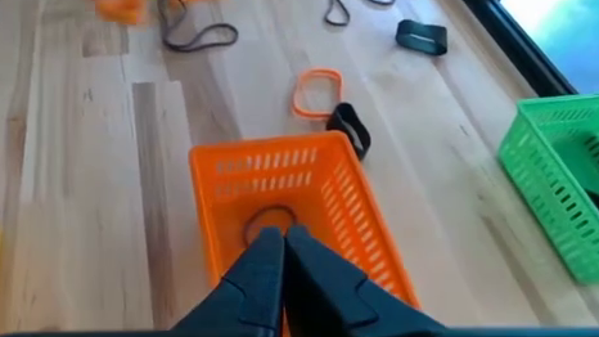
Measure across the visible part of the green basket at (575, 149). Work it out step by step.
True size ≈ 14.9 cm
Opposite edges: (574, 95), (574, 275)
Size in pixels = 275 - 95 = 180 px
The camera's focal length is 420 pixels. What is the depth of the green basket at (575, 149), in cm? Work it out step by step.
Distance = focal length · true size / size in pixels = 420 · 14.9 / 180 = 34.8 cm
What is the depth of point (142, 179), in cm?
32.4
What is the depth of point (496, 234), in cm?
33.1
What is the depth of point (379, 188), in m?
0.344
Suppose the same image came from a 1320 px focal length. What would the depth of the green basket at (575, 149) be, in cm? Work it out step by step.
Distance = focal length · true size / size in pixels = 1320 · 14.9 / 180 = 109.3 cm
